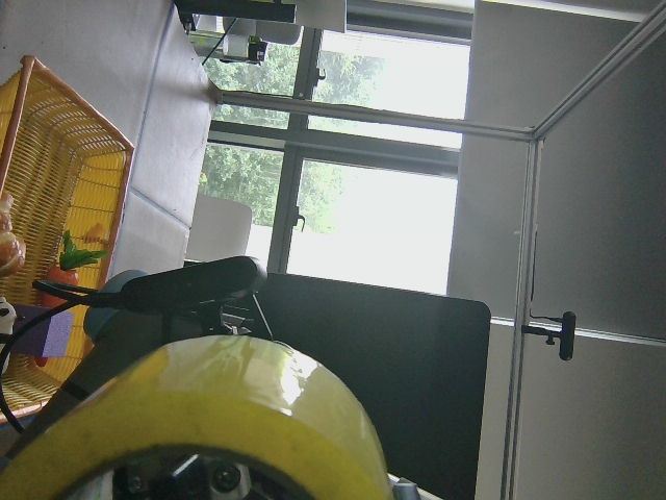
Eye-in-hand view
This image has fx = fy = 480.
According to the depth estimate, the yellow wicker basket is 703 millimetres from the camera.
